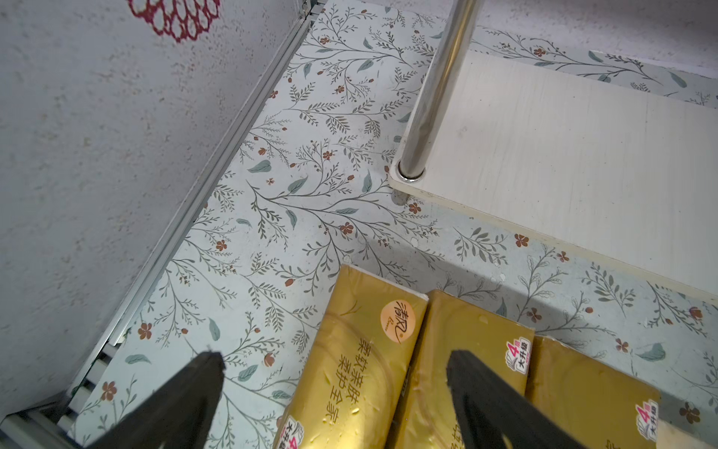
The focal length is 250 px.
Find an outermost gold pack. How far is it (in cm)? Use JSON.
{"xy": [340, 410], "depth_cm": 18.9}
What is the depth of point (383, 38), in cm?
42.0
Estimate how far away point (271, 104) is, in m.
0.388
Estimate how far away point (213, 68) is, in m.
0.370
